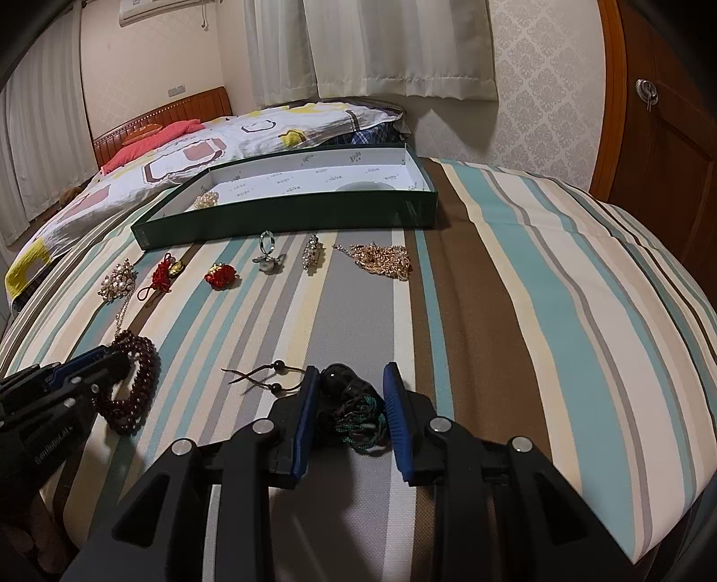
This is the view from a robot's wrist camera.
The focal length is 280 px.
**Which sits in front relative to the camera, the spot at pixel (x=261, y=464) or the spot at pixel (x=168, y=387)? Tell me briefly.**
The spot at pixel (x=261, y=464).

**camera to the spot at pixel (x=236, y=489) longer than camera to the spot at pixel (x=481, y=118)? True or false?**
False

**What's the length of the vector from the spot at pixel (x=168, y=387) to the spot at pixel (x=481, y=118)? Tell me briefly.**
~0.987 meters

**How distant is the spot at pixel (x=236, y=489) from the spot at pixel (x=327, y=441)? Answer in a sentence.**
The distance is about 0.058 meters.

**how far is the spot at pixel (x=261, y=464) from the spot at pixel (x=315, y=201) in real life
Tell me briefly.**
About 0.201 meters, straight-line.

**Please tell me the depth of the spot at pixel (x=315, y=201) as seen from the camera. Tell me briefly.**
About 0.216 meters from the camera.

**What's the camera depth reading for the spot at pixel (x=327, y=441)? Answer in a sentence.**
That's 0.106 meters.

